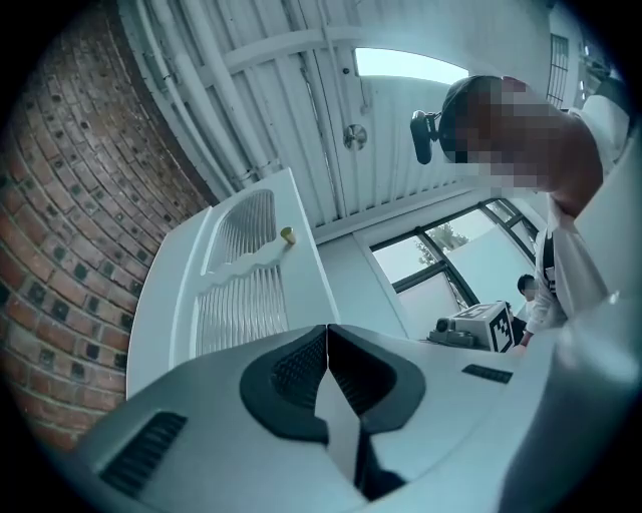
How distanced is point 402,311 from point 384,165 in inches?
61.90

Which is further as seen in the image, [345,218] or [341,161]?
[345,218]

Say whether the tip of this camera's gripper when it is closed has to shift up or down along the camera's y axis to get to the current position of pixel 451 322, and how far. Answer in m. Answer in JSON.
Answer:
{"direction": "down", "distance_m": 0.042}

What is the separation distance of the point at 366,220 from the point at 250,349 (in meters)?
1.951

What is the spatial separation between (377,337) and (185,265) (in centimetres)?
40.9

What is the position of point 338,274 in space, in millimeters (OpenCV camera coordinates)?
(181, 227, 1635)

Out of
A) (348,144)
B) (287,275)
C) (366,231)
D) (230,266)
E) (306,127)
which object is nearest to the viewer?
(287,275)

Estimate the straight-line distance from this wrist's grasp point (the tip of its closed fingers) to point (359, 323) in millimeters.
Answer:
1341

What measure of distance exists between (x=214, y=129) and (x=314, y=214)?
1.366 meters

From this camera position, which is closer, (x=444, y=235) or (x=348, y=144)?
(x=348, y=144)

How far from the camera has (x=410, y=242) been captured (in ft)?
6.827

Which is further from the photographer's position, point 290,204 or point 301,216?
point 290,204

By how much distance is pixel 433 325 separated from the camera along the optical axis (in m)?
1.405

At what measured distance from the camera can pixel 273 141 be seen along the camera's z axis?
109.7cm

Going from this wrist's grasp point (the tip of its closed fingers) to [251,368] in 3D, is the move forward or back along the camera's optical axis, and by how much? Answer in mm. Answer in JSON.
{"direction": "back", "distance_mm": 54}

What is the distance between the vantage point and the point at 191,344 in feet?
0.594

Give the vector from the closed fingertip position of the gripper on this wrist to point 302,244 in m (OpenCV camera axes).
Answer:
(-0.037, -0.066, 0.112)

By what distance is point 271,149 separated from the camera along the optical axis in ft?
3.785

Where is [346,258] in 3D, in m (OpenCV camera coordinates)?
(0.286, 0.055, 1.743)

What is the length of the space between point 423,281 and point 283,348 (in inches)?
82.99

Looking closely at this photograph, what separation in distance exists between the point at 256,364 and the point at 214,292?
233mm

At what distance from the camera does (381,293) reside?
1.406 metres

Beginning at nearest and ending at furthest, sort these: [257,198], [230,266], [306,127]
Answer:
[230,266]
[257,198]
[306,127]

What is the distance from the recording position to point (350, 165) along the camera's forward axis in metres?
1.459

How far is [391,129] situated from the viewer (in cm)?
121.6

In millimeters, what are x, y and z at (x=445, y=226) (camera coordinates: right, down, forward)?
(2038, -434, 2076)

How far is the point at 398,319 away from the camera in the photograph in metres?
1.221
